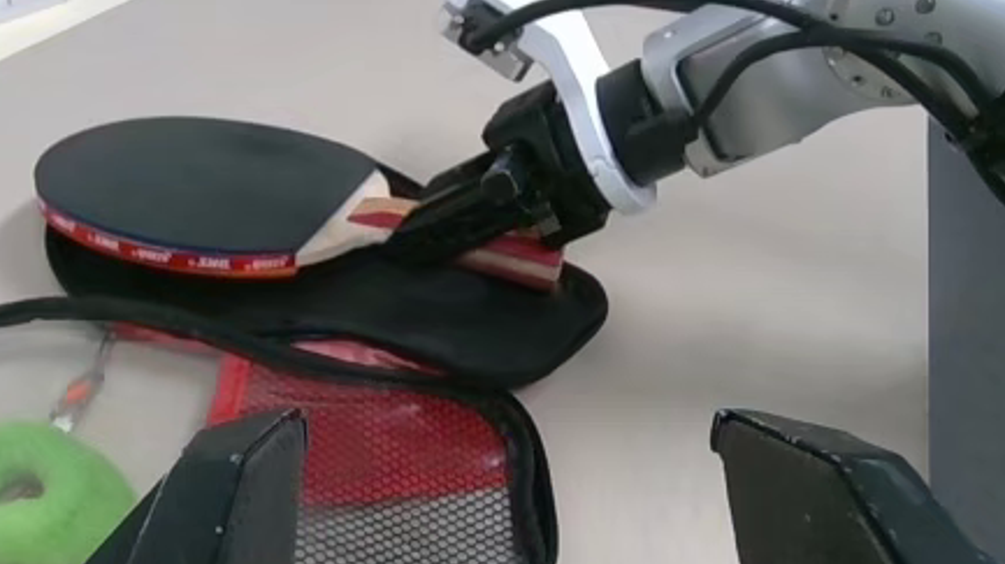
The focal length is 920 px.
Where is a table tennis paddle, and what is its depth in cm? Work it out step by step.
Position in the image: (193, 196)
Opposite edges: (34, 183), (407, 212)
Apparent size = sqrt((407 - 34)**2 + (212 - 183)**2) = 374 px
Actual size ~ 17.3 cm
Depth = focal length * actual size / apparent size = 920 * 17.3 / 374 = 42.6 cm
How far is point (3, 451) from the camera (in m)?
0.31
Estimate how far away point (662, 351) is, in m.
0.38
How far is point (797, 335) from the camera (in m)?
0.39
